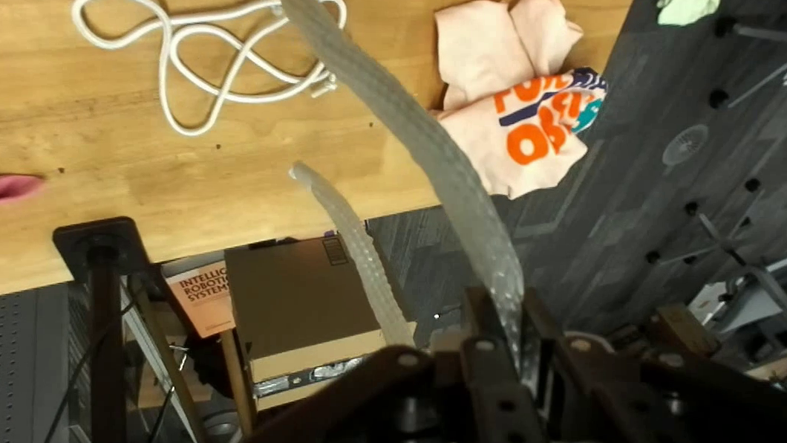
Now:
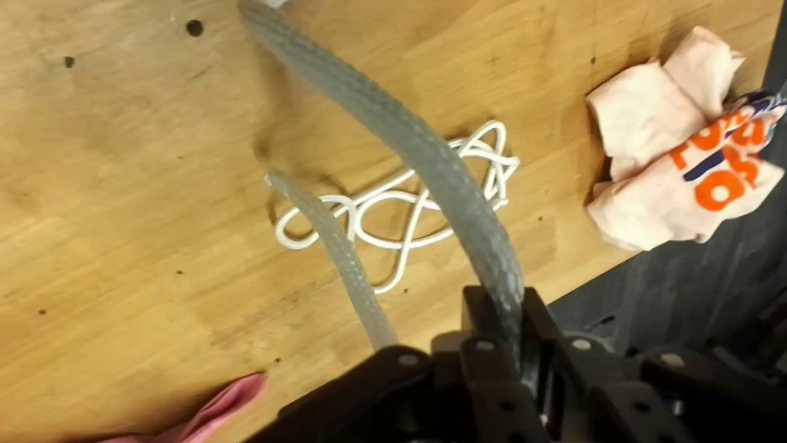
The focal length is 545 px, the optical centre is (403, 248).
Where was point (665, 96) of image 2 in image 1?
[504, 39]
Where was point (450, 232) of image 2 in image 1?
[272, 100]
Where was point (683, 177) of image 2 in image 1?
[499, 120]
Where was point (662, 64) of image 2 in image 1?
[510, 9]
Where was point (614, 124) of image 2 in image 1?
[451, 48]
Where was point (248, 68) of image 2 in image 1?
out of view
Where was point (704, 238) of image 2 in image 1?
[512, 194]
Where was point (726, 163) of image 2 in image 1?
[537, 120]
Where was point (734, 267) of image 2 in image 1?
[589, 291]
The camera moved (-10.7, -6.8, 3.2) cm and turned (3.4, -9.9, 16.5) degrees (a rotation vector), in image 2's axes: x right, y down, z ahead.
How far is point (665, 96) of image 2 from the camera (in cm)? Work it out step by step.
Same point in image 1: (504, 39)
Lens distortion: small
Without the rotation = (504, 39) rotated by (-3.4, 9.9, -16.5) degrees = (539, 34)
Disparity in x = 539 - 665 = -126 px
Pixels from centre = 539 - 403 = 136 px
Depth = (focal length * move right - pixels from centre * move ahead) / disparity = (545 * (-10.7) - 136 * 3.2) / (-126) = (-5831.5 - 435.2) / (-126) = -6266.7 / (-126) = 49.7 cm
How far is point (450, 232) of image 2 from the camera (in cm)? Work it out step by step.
Same point in image 1: (272, 100)
Lens distortion: small
Without the rotation = (272, 100) rotated by (-3.4, 9.9, -16.5) degrees = (338, 166)
Disparity in x = 338 - 450 = -112 px
Pixels from centre = 338 - 403 = -65 px
Depth = (focal length * move right - pixels from centre * move ahead) / disparity = (545 * (-10.7) - (-65) * 3.2) / (-112) = (-5831.5 - (-208)) / (-112) = -5623.5 / (-112) = 50.2 cm
